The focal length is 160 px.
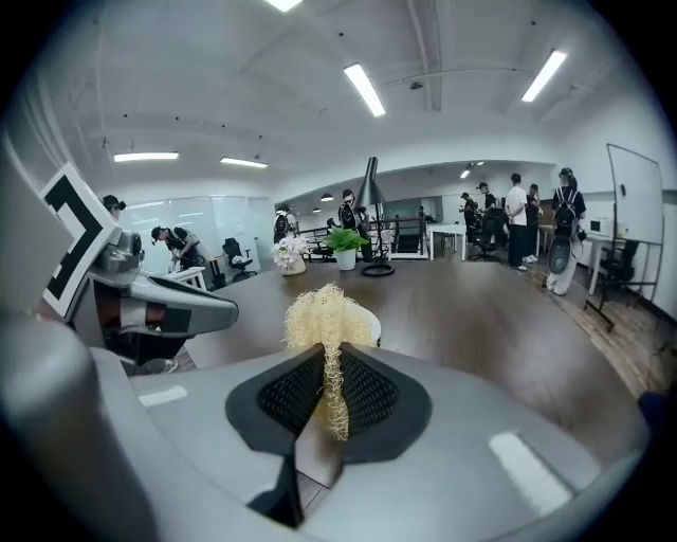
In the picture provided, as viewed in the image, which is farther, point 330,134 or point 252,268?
point 252,268

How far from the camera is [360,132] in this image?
125.71 inches

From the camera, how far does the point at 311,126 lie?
296.5 cm

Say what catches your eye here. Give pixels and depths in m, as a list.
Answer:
- scrubber (326, 324): 0.109 m

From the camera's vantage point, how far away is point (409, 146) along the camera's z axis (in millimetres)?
2912

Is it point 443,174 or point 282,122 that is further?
point 443,174

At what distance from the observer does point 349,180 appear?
3.847 m

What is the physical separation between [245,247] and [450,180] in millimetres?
6017

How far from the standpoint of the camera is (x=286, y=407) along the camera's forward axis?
0.202ft

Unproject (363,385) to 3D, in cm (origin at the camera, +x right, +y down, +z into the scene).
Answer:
(1.5, 6.5, 7.5)

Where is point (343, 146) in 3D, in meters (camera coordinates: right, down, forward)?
(0.168, -3.073, 3.514)

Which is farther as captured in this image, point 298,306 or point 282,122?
point 282,122

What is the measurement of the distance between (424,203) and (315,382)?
5.001 meters

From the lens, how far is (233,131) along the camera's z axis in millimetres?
2499

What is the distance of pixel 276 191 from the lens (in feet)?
15.987

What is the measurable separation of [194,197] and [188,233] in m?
0.946

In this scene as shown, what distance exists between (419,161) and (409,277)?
12.383ft

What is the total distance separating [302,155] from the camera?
13.129ft
